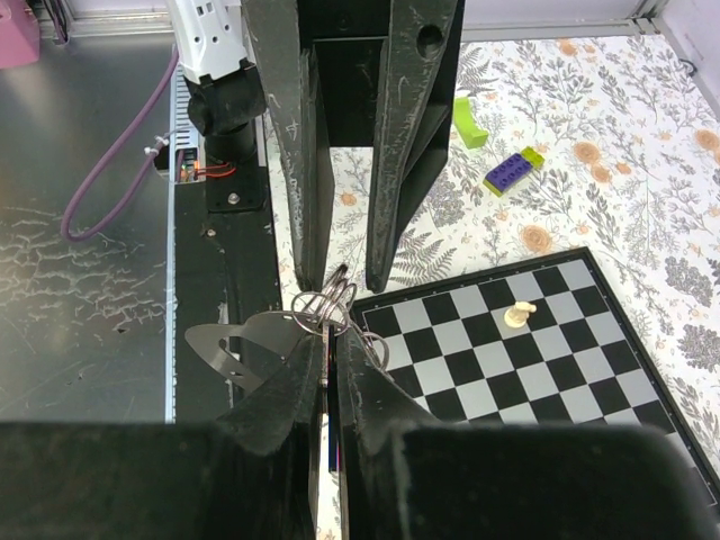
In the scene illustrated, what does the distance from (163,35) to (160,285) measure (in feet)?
1.444

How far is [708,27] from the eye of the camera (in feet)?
2.715

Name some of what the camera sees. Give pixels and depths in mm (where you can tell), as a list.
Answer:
- pale pawn (519, 318): 550 mm
- purple-and-yellow stick (514, 171): 669 mm
- keyring (326, 307)
- chessboard (527, 372): 536 mm

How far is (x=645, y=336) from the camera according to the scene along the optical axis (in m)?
0.595

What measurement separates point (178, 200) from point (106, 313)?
0.167 meters

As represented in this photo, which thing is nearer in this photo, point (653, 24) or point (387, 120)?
point (387, 120)

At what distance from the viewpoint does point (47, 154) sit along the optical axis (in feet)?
2.044

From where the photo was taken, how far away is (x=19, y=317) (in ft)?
1.702

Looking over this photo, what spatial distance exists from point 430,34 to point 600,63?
31.72 inches

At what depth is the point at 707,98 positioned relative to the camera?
80.8 centimetres

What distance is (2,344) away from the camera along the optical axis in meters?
0.503

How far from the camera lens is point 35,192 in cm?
59.4

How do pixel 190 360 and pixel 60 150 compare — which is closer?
pixel 190 360

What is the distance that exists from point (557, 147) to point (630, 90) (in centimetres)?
19.4

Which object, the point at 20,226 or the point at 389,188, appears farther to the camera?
the point at 20,226

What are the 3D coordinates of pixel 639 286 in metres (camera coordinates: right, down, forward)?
(0.349, 0.021, 0.626)

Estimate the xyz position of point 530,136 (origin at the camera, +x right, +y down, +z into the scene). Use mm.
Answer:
(247, -194, 724)

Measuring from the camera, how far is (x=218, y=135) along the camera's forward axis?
58.6cm
